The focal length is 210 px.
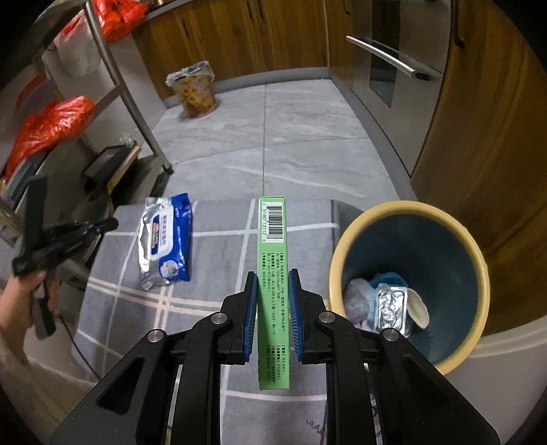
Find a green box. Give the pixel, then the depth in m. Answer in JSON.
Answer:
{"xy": [272, 274], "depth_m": 0.122}

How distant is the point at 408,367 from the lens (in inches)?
1.98

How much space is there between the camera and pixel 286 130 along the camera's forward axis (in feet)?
2.826

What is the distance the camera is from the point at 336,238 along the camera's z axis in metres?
0.305

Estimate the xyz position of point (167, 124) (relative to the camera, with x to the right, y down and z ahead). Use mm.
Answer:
(-703, -666, 1137)

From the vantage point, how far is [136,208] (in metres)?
0.409

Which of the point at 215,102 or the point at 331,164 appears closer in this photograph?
the point at 331,164

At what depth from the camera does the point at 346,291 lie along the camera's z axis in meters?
0.404

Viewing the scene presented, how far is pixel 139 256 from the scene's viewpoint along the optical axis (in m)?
0.322

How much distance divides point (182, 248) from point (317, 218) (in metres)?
0.223

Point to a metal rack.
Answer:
(113, 68)

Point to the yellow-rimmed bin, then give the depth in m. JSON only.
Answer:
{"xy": [342, 246], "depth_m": 0.262}

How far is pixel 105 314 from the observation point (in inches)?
11.15

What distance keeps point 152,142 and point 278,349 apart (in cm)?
84.2

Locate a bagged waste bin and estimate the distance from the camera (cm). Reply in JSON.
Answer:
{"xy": [195, 89], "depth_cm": 91.7}

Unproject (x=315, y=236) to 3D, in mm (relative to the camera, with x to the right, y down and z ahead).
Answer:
(62, 15, 311)

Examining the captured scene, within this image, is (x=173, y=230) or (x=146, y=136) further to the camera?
(x=146, y=136)

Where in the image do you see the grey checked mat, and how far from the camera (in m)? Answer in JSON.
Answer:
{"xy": [222, 240], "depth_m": 0.334}

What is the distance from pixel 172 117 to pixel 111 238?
1.158 metres

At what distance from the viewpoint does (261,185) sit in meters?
0.701

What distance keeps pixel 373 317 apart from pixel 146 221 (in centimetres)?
47.9

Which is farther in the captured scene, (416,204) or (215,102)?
(215,102)
